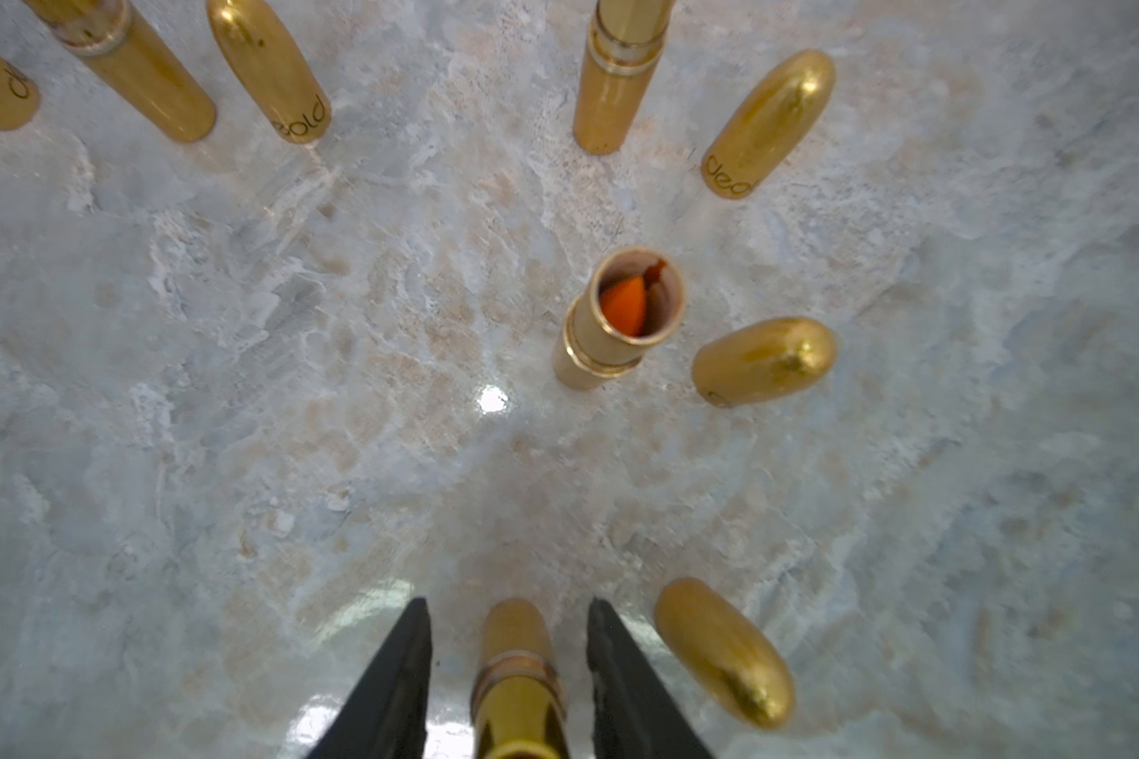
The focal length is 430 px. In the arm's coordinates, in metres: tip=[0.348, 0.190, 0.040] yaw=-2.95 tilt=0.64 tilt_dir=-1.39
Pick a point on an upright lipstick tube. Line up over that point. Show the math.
Upright lipstick tube: at (516, 656)
Spot straight below the gripper: (518, 621)
Gap right in the picture ≈ 0.000 m
Gap up in the picture ≈ -0.004 m
Picture right, in the arm's axes = (cos(yaw), sin(yaw)) = (cos(-2.95), sin(-2.95)) = (-0.982, -0.190)
Picture up, in the arm's axes = (-sin(yaw), cos(yaw)) = (0.190, -0.982)
Move = gap right × picture right + gap up × picture up = 0.000 × (-0.982, -0.190) + (-0.004) × (0.190, -0.982) = (-0.001, 0.004) m
New position = tip + move = (0.348, 0.190) + (-0.001, 0.004) = (0.347, 0.194) m
Distance to move = √((-0.001)² + 0.004²) = 0.004 m
Lined up already (within 0.02 m)? 0.004 < 0.02, so yes
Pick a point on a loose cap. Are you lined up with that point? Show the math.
Loose cap: at (723, 649)
Spot straight below the gripper: (518, 621)
Gap right in the picture ≈ 0.046 m
Gap up in the picture ≈ -0.006 m
Picture right, in the arm's axes = (cos(yaw), sin(yaw)) = (cos(-2.95), sin(-2.95)) = (-0.982, -0.190)
Picture up, in the arm's axes = (-sin(yaw), cos(yaw)) = (0.190, -0.982)
Move = gap right × picture right + gap up × picture up = 0.046 × (-0.982, -0.190) + (-0.006) × (0.190, -0.982) = (-0.046, -0.003) m
New position = tip + move = (0.348, 0.190) + (-0.046, -0.003) = (0.302, 0.187) m
Distance to move = √((-0.046)² + (-0.003)²) = 0.046 m
Lined up (within 0.02 m)? 0.046 ≥ 0.02, so no
